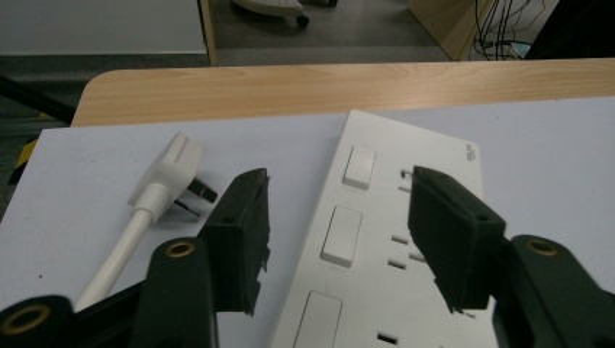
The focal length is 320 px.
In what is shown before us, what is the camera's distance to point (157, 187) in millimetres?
141

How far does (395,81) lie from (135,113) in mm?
238

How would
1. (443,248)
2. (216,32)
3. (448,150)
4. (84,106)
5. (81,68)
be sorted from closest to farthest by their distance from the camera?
1. (443,248)
2. (448,150)
3. (84,106)
4. (81,68)
5. (216,32)

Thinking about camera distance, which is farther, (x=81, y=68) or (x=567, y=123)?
(x=81, y=68)

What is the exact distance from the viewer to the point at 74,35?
1.161 metres

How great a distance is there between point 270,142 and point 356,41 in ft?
5.149

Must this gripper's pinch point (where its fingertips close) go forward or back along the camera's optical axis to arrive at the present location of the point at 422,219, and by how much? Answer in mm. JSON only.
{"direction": "back", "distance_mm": 20}

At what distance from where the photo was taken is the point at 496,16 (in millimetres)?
1442

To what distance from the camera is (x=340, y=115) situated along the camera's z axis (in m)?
0.238

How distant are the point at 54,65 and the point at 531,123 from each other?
1577mm

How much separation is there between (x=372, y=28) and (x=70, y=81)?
4.716 ft

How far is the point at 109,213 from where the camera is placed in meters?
0.166

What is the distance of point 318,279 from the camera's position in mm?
132

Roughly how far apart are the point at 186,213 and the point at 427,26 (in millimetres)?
1954

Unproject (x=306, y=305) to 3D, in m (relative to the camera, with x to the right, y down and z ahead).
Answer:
(0.000, 0.052, 0.124)

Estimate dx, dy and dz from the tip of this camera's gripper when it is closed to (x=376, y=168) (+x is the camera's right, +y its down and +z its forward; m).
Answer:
(0.028, -0.010, 0.061)

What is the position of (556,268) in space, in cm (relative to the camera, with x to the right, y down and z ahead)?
(4.8, 1.8, 6.1)

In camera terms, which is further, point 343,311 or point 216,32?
point 216,32

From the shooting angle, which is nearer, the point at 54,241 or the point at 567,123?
the point at 54,241

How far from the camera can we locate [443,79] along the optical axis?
0.327m

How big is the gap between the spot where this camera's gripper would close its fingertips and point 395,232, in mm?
53

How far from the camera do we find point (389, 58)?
154.2cm

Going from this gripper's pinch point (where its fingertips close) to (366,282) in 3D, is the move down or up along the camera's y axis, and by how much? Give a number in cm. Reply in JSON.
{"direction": "down", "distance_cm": 3.8}

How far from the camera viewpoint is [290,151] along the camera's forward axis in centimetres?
21.0

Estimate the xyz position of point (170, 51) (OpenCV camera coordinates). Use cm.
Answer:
(-55.9, -50.0, 127.4)

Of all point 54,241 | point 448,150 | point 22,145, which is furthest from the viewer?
point 22,145

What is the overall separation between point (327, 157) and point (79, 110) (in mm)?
197
